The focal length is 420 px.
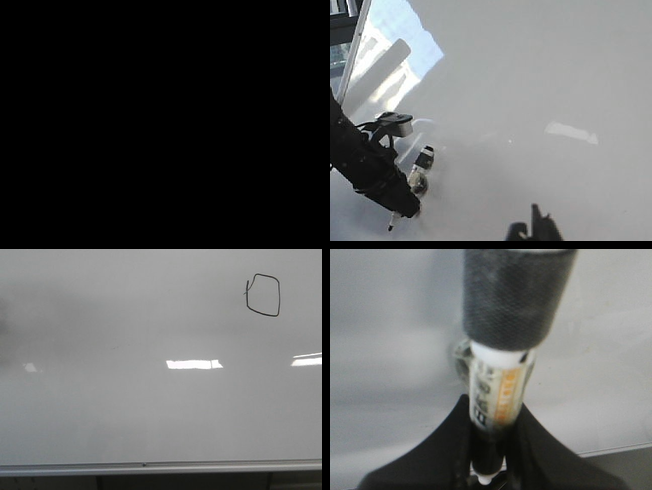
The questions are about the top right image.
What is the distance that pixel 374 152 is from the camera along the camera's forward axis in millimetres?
590

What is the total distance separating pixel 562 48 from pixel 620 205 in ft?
0.706

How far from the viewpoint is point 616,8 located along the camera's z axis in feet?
1.656

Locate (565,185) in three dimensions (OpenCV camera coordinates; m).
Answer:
(0.091, 0.080, 0.507)

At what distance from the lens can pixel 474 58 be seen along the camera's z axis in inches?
25.57

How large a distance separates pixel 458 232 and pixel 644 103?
31.8 cm

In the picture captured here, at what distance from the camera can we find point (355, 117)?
827 millimetres

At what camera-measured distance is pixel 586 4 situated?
1.756 feet

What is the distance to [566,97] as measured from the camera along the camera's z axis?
53.1 centimetres

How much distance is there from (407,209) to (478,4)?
1.085 ft

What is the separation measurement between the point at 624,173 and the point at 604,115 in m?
0.073

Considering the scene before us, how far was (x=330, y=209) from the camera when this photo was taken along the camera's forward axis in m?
0.825

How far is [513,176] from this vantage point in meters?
0.560

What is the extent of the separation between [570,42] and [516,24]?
100 millimetres

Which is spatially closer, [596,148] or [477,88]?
[596,148]

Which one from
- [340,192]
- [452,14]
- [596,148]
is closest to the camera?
[596,148]

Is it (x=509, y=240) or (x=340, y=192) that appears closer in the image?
(x=509, y=240)

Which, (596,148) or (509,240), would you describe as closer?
(509,240)

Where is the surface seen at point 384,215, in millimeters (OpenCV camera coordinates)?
(-177, 159, 716)

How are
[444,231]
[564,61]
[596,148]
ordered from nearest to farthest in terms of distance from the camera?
[596,148], [564,61], [444,231]

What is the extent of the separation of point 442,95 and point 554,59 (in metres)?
0.208

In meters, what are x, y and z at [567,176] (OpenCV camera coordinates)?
(0.094, 0.069, 0.508)

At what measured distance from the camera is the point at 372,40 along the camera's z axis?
84.0cm
